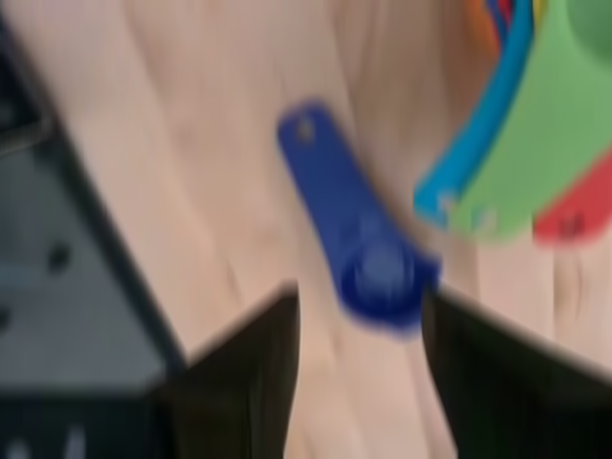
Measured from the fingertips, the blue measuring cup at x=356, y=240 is 0.101 m away.
